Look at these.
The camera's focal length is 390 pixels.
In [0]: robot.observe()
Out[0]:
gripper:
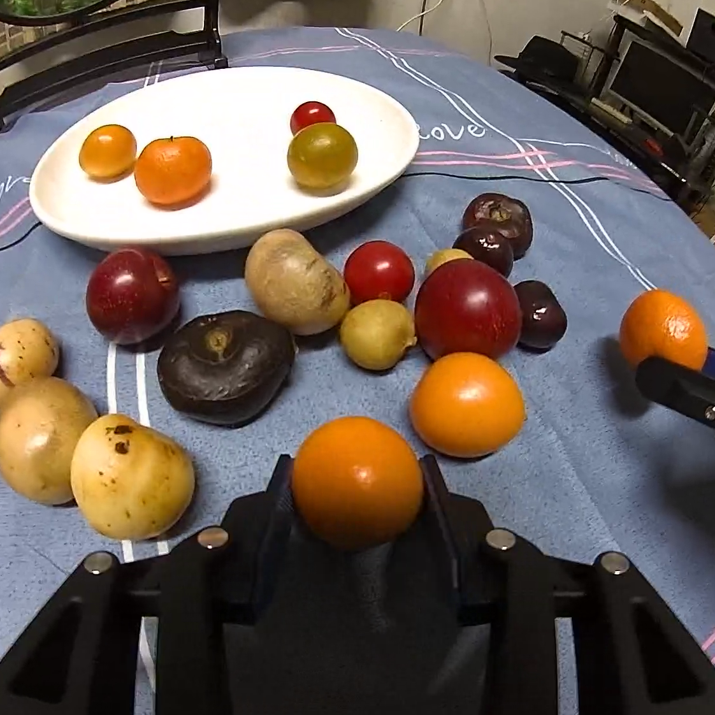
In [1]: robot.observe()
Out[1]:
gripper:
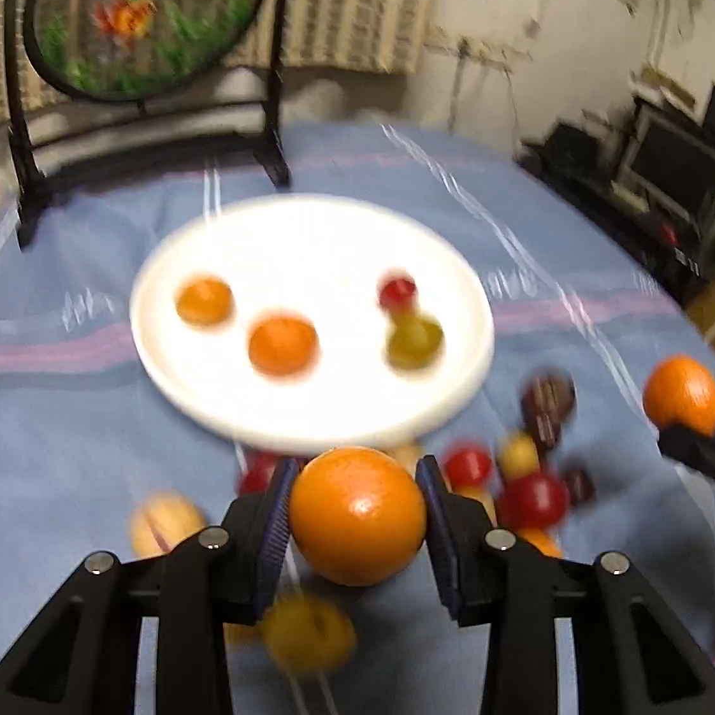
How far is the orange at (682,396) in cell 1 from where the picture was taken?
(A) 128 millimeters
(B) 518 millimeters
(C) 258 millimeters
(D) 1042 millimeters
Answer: (A) 128 millimeters
